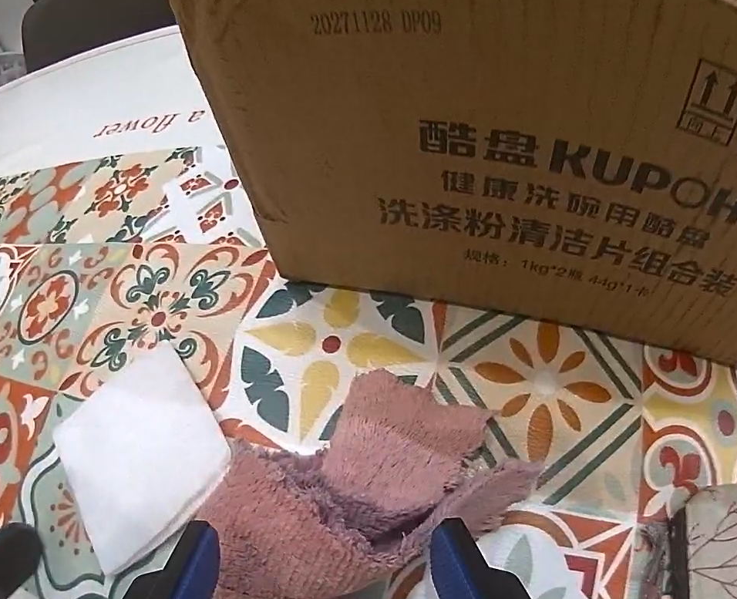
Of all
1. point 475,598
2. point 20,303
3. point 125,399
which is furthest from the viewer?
point 20,303

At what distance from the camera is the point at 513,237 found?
0.520 ft

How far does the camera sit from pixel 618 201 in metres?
0.130

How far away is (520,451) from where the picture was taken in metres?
0.166

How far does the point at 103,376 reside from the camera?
0.671 feet

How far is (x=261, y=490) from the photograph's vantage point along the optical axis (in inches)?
4.83

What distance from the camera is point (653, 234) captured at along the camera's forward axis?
0.135 m

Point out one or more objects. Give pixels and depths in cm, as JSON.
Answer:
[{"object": "open cardboard box", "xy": [510, 144], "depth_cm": 12.7}, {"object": "folded white cloth", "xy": [140, 468], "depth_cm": 16.8}, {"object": "crumpled pink fuzzy cloth", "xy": [318, 514], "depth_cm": 11.2}]

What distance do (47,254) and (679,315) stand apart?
0.357 m

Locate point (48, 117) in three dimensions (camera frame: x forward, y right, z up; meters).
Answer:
(0.421, -0.343, 0.228)

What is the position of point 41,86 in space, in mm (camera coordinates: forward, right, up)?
(507, -437, 333)

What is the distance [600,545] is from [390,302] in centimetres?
13.3

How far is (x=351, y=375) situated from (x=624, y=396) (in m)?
0.115

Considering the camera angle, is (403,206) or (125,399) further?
(125,399)

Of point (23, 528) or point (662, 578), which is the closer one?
point (23, 528)

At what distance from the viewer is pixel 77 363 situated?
8.38 inches

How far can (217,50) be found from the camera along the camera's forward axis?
119 millimetres

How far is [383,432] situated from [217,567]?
0.076 metres
